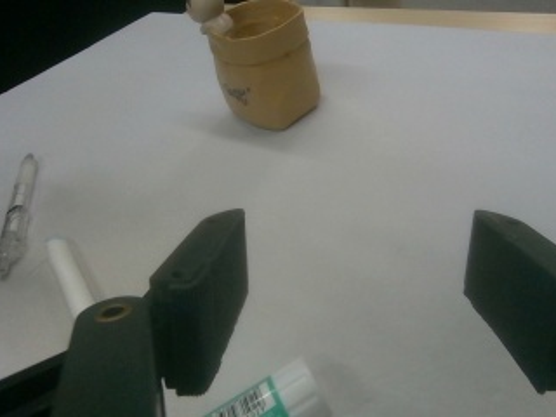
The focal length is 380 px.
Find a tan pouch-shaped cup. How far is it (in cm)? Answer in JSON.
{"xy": [263, 54], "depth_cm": 26.1}
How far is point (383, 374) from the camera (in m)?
0.164
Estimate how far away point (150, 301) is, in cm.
6.7
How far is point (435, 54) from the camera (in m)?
0.352
